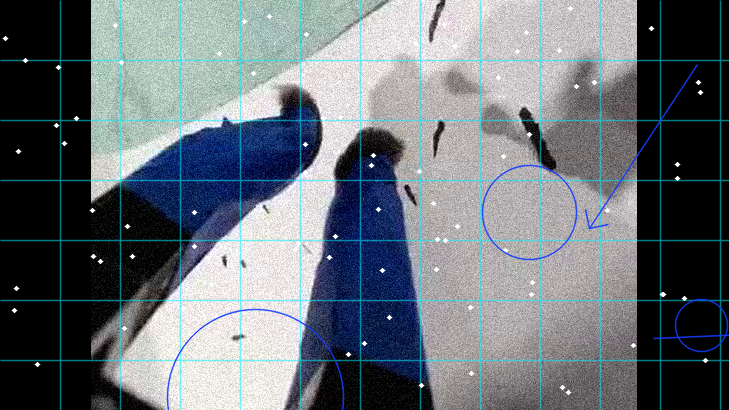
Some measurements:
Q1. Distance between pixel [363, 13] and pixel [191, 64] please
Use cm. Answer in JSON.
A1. {"result_cm": 7}

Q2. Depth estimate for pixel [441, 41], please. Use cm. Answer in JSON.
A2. {"result_cm": 18}

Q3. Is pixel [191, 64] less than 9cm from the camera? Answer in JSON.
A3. {"result": false}

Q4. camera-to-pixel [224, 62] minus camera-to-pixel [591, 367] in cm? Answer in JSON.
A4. {"result_cm": 5}

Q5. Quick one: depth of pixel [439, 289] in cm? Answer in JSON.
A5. {"result_cm": 19}

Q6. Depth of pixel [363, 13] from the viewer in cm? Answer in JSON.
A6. {"result_cm": 19}

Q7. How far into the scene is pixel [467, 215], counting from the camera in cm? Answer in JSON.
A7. {"result_cm": 18}

